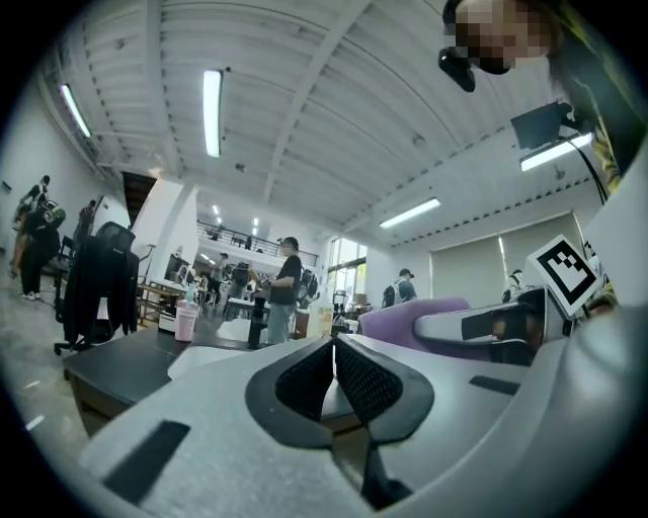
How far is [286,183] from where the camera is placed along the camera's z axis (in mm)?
2500

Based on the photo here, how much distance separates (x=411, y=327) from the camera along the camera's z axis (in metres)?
0.132

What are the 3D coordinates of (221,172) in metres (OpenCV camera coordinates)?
(-1.980, -1.598, 2.239)

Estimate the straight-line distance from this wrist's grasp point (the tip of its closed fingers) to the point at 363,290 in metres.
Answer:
5.026

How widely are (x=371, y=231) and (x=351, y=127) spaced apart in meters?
2.584

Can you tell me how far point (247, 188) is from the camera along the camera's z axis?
2641 millimetres

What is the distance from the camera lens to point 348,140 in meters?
1.610

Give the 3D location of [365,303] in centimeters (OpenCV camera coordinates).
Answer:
(113.8, 140.3, 478.9)

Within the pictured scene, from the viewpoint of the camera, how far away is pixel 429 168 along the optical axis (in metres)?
1.741

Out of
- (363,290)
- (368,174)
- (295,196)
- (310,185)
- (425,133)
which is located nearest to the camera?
(425,133)

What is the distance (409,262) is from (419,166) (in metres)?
2.707

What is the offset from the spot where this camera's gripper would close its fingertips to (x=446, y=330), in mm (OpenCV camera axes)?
(95, 10, 0)

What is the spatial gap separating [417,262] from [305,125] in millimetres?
3804

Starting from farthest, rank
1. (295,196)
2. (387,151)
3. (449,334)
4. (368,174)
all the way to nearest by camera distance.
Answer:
(295,196)
(368,174)
(387,151)
(449,334)

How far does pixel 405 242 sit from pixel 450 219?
1482 mm

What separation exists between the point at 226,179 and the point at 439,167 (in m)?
3.595

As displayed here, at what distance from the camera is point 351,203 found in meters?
2.839

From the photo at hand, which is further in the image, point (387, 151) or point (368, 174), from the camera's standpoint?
point (368, 174)

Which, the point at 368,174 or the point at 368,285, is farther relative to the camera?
the point at 368,285

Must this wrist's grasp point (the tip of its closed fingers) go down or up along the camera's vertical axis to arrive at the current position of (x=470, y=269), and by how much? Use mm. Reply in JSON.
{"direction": "down", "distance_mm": 159}

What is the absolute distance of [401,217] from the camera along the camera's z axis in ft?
7.922

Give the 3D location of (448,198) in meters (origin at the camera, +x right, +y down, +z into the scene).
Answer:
(2.043, -1.056, 2.167)

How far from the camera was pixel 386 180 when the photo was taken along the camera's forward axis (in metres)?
2.153

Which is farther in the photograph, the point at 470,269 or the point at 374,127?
the point at 470,269

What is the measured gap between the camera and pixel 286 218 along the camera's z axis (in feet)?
10.178

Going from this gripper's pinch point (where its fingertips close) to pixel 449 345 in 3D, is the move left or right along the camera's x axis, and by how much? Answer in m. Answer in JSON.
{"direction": "right", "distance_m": 0.104}

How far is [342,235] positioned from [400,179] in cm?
184.0
